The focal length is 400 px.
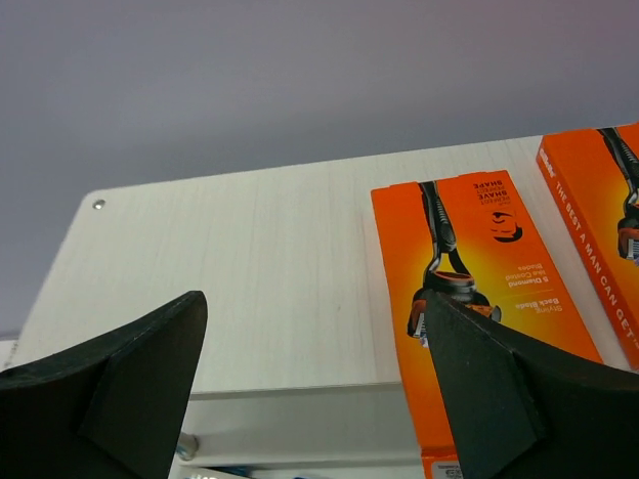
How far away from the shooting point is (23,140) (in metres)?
0.37

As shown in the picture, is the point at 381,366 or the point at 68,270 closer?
the point at 381,366

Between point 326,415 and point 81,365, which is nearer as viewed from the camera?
point 81,365

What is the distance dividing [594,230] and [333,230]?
173 millimetres

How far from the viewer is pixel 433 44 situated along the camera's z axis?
0.32m

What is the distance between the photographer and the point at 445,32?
12.07 inches

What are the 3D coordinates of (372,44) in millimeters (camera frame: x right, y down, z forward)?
(41, -153, 314)

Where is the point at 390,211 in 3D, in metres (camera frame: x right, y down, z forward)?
(0.050, -0.020, 0.284)

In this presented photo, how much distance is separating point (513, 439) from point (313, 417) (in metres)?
0.46

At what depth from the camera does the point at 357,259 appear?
0.29 m

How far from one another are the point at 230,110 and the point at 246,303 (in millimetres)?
179

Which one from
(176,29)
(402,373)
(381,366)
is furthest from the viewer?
(176,29)

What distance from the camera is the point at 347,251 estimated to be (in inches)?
11.80

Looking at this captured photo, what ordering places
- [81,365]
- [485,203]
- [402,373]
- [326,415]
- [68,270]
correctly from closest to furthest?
1. [81,365]
2. [402,373]
3. [485,203]
4. [68,270]
5. [326,415]

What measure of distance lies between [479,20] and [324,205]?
0.18 meters

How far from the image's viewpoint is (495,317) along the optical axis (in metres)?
0.23

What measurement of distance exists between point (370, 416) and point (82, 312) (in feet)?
1.15

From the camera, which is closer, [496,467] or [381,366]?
[496,467]

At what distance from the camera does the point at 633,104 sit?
0.36 m

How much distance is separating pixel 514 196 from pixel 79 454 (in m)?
0.28

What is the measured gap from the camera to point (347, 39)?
12.25 inches

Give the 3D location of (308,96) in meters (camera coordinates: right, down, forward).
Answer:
(-0.009, -0.125, 0.352)

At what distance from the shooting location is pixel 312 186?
34.4 cm
